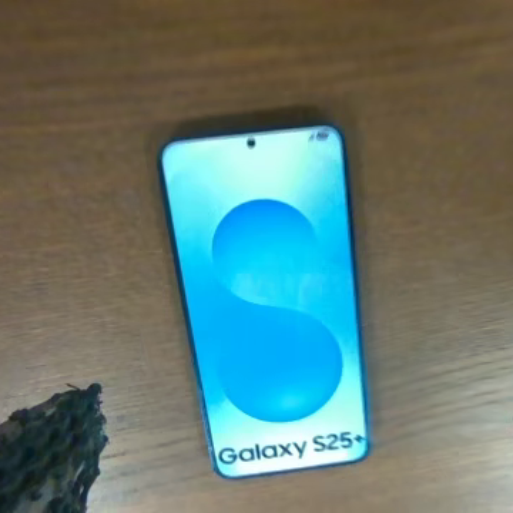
Q: Which direction, left or right, aligns the end effector with the phone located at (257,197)? Return JSON.
A: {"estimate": "left"}
Q: How far forward of the tool tip is the phone, along the tool axis? Measure in centimetres. Return JSON.
A: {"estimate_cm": 11.3}
